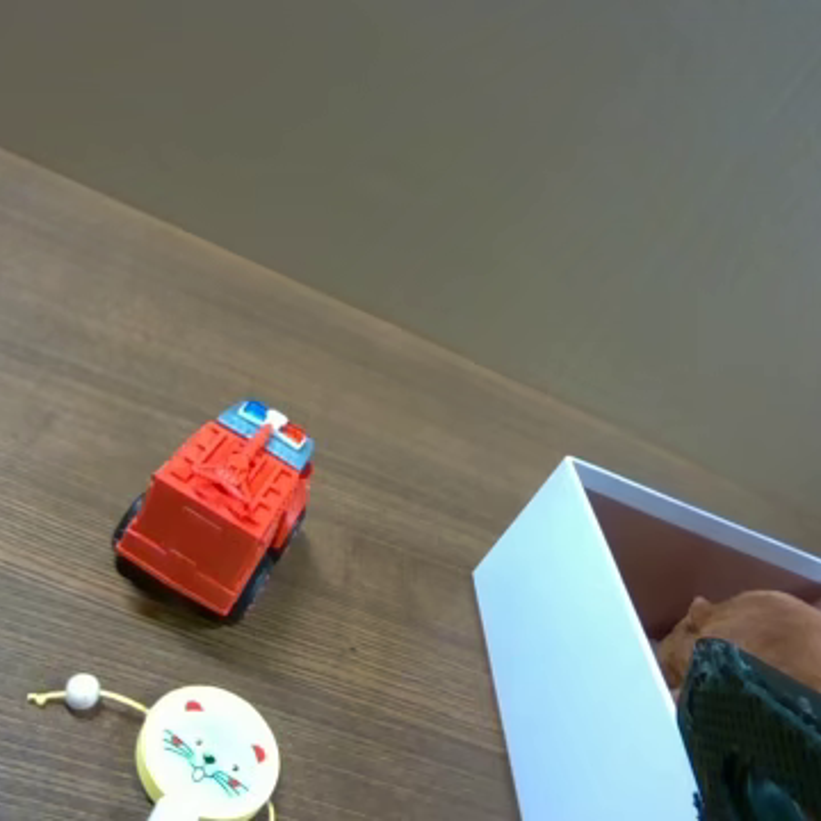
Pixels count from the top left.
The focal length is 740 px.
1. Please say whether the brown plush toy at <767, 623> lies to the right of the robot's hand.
Yes
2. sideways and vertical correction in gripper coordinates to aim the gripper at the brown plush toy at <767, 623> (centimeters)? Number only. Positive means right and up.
(20.8, -17.1)
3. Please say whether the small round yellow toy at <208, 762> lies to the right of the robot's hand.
No
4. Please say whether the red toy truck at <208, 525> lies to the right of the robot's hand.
No
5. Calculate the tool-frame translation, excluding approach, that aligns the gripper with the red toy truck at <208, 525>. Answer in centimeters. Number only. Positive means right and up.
(-4.4, -8.4)
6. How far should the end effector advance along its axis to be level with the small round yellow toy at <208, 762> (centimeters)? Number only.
10.2
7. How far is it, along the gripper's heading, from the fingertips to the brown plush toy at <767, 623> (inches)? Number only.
7.8
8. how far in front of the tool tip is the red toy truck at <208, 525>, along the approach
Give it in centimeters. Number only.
15.3
